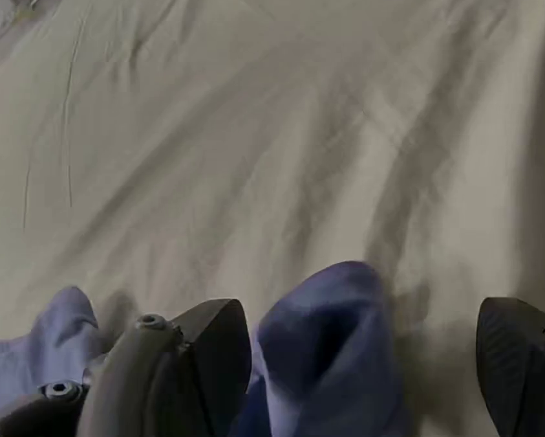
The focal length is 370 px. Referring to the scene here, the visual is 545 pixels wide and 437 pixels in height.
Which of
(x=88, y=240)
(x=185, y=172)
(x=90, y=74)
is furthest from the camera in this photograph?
(x=90, y=74)

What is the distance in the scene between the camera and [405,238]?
0.140 meters

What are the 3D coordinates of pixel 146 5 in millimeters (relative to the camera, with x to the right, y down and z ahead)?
(-155, -226, 357)

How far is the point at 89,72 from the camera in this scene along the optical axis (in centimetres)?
34.5

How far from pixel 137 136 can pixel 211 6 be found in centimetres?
13.4

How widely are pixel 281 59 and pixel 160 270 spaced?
144 mm

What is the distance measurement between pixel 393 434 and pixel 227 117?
18.3 centimetres

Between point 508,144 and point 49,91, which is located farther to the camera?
point 49,91

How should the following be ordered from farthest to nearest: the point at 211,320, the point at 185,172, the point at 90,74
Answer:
the point at 90,74 → the point at 185,172 → the point at 211,320

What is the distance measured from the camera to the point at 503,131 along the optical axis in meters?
0.132

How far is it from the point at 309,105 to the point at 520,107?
0.354 ft

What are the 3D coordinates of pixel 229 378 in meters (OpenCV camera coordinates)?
(-0.015, 0.050, 0.110)

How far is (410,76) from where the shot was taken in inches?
6.55

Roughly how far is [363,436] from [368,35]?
7.85 inches

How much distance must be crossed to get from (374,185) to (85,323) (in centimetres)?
16.5

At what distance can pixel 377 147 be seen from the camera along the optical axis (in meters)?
0.161

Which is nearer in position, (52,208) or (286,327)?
(286,327)

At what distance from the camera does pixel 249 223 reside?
0.179 metres

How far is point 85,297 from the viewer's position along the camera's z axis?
0.194 meters

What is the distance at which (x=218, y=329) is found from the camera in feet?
0.355

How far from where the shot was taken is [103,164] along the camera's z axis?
0.852 feet

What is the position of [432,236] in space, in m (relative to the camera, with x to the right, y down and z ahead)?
(0.062, 0.009, 0.135)

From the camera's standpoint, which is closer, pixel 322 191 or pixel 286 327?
pixel 286 327
